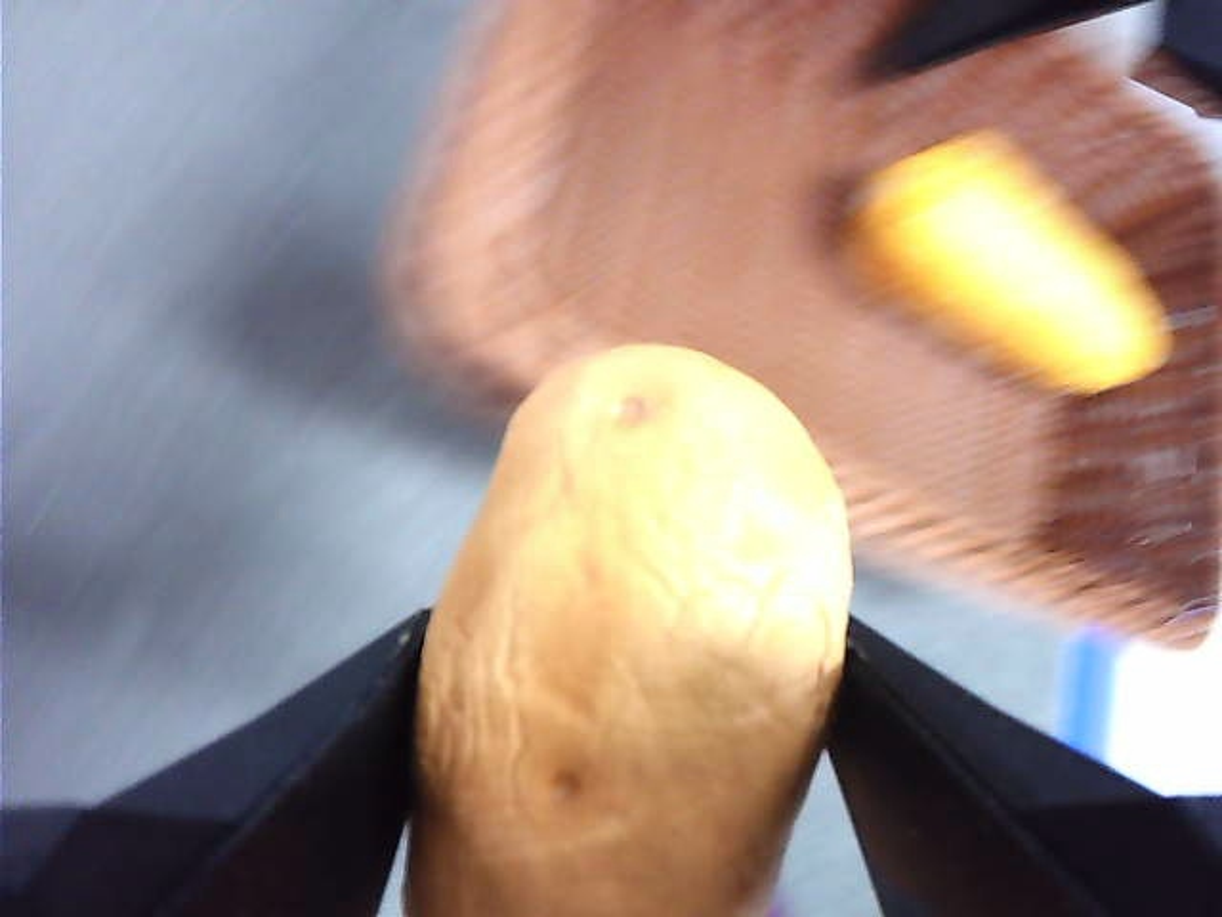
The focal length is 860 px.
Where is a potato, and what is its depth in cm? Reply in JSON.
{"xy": [631, 640], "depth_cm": 9.2}
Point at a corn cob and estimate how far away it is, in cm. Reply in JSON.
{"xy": [1003, 258], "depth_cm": 31.5}
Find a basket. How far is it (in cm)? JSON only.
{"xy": [802, 325], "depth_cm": 31.6}
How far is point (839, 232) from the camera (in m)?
0.33
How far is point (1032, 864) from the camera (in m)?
0.07
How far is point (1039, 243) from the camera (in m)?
0.32
